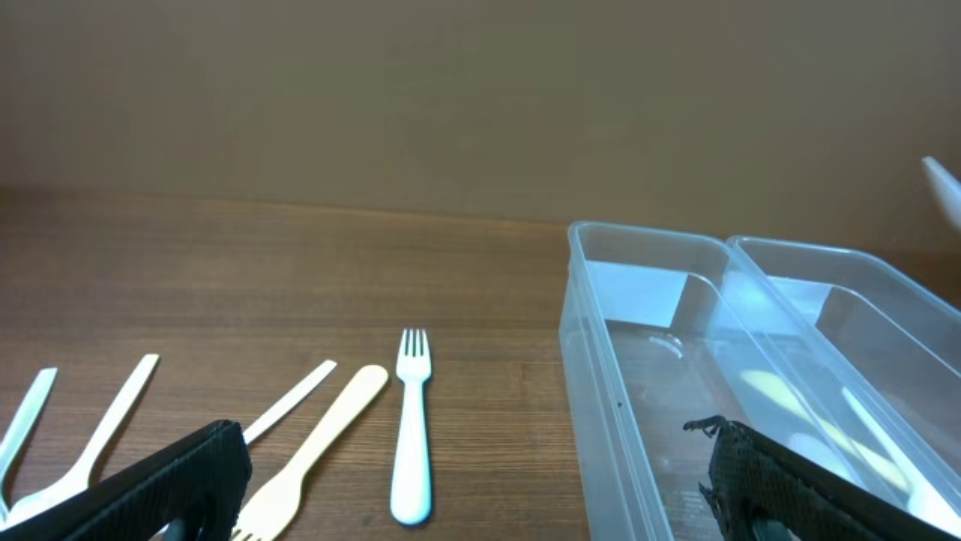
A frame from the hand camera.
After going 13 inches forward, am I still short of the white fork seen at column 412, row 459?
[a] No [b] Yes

a

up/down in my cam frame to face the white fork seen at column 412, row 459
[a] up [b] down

b

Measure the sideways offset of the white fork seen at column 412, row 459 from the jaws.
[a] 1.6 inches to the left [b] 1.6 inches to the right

a

